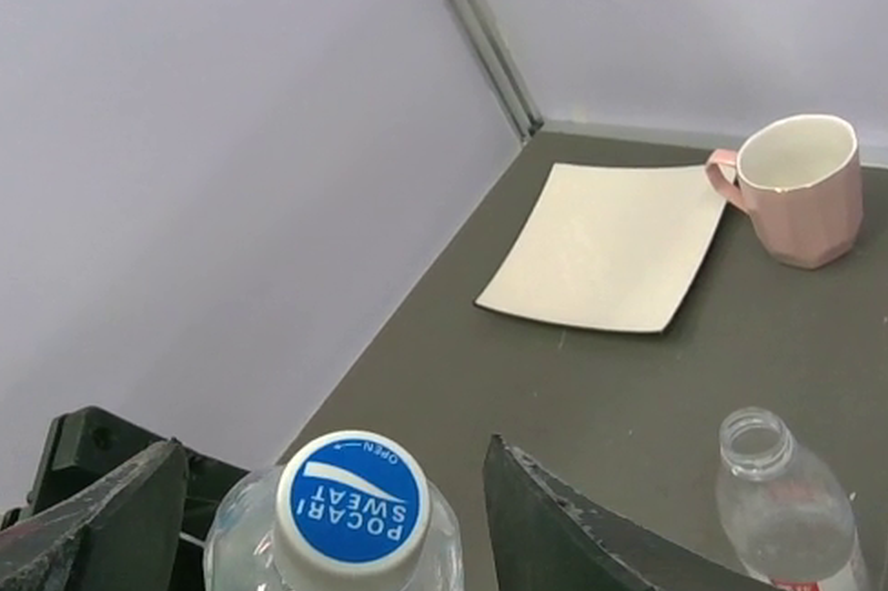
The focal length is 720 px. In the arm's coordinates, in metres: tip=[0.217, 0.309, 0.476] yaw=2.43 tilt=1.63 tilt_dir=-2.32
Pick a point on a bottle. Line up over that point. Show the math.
Bottle: at (330, 548)
Going straight down, the gripper lands: below the image
Error right in the image ≈ -0.007 m
Error up in the image ≈ -0.015 m, ignoring height (the point only appears above the landing spot because of the viewpoint)
Image right, in the arm's axes = (cos(yaw), sin(yaw)) = (cos(2.43), sin(2.43)) = (-0.757, 0.653)
Image up, in the arm's axes = (-sin(yaw), cos(yaw)) = (-0.653, -0.757)
Move = error right * image right + error up * image up = -0.007 * (-0.757, 0.653) + (-0.015) * (-0.653, -0.757) = (0.015, 0.007) m
New position = tip + move = (0.217, 0.309) + (0.015, 0.007) = (0.232, 0.316) m
Length of the move = sqrt(0.015^2 + 0.007^2) = 0.017 m
Already lined up (within 0.02 m)? 0.017 < 0.02, so yes
